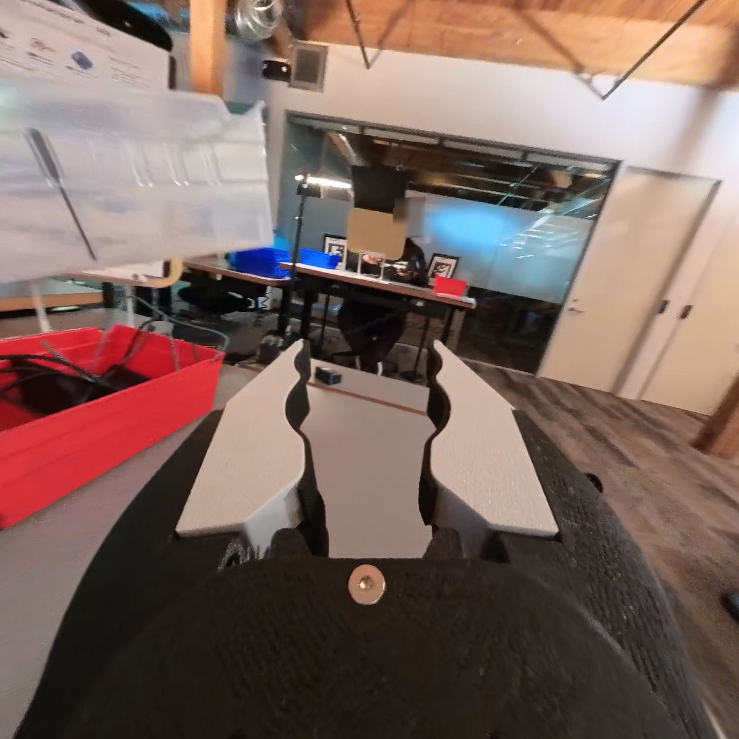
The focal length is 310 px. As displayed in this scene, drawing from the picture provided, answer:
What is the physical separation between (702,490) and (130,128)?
3127 millimetres

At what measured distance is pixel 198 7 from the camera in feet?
7.546

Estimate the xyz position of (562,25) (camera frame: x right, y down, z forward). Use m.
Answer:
(1.789, -3.191, 2.874)

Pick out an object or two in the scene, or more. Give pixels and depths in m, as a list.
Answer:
- small black block (328, 376): 0.715 m
- white carton (80, 52): 0.552 m
- person (376, 311): 2.098 m
- red tray (100, 432): 0.324 m

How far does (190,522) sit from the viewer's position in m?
0.063

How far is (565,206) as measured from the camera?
11.282 feet

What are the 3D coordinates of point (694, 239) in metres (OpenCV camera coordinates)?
(3.401, -1.357, 3.248)

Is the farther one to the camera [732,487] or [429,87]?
[429,87]

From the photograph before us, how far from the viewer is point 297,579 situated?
0.051 metres

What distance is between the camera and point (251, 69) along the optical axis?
3.500 metres

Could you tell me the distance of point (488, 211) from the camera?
358.5cm

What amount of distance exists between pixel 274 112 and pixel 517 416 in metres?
4.773

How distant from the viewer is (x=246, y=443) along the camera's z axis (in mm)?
81

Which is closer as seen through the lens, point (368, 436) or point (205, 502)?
point (205, 502)

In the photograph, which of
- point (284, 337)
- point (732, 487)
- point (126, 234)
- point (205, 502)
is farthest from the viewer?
point (732, 487)

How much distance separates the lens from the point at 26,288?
79.6 cm

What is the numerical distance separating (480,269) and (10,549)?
13.557 ft

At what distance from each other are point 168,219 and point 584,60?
4455 millimetres
